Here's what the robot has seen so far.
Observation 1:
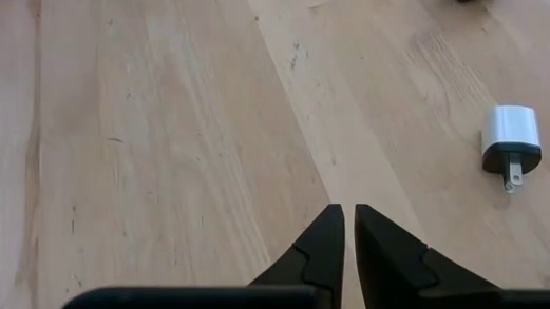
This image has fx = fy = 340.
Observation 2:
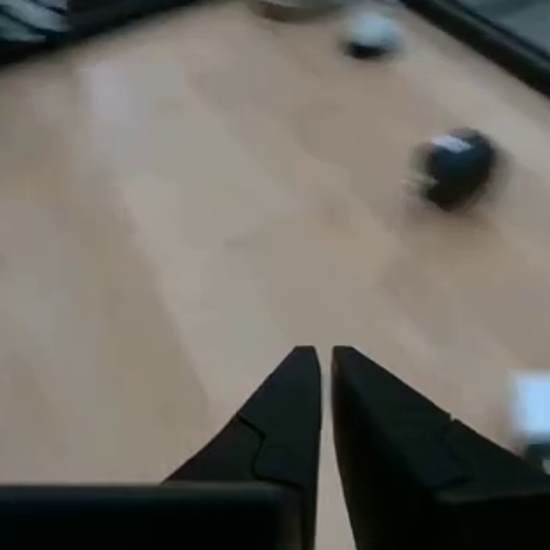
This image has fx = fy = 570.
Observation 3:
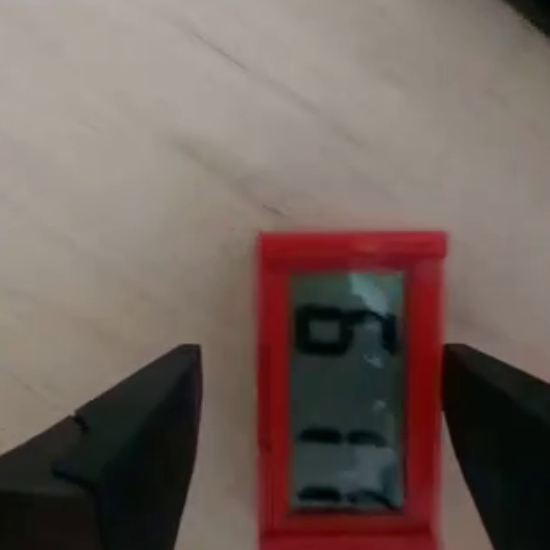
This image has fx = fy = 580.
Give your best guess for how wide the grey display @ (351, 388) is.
2.0 cm

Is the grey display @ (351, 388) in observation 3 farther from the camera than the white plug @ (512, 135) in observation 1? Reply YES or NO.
NO

